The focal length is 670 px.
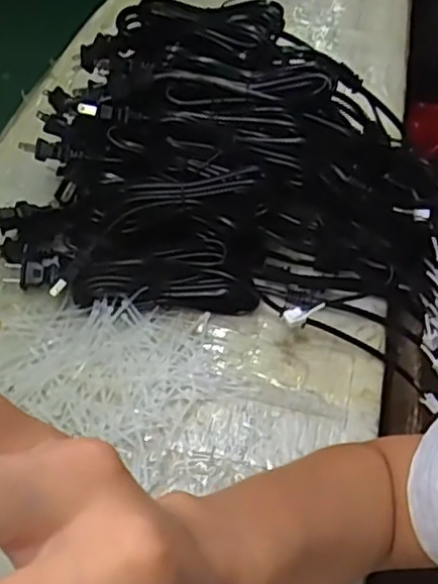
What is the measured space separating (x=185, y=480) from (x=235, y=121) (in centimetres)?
30.8

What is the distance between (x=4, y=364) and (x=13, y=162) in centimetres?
25.3

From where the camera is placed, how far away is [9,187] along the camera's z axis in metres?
0.661

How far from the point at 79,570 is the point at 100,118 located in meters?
0.498

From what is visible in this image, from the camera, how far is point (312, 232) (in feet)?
1.960

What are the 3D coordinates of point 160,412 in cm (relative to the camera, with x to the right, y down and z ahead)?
(-4.3, 8.9, 48.7)

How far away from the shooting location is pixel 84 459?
15.3 centimetres

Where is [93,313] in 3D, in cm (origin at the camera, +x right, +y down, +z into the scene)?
(-10.2, 1.7, 53.8)

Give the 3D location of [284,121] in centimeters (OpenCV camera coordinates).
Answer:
(5.6, -14.6, 58.1)

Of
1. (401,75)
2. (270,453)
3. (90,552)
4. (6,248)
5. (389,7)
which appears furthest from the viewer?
(389,7)

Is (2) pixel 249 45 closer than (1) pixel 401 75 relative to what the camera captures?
Yes

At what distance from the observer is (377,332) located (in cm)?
56.7

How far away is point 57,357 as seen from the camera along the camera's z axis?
19.83 inches

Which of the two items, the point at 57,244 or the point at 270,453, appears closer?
the point at 270,453

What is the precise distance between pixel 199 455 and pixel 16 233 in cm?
25.6

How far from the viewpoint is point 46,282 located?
55.7cm

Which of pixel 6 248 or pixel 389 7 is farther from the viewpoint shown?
pixel 389 7

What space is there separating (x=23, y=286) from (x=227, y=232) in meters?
0.176

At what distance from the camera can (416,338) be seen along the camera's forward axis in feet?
1.870

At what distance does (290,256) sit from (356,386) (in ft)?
0.455

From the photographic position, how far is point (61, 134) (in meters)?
0.592

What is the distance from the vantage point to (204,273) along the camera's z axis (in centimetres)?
55.3

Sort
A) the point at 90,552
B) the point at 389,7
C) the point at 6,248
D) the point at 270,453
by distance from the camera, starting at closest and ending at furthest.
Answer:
the point at 90,552, the point at 270,453, the point at 6,248, the point at 389,7
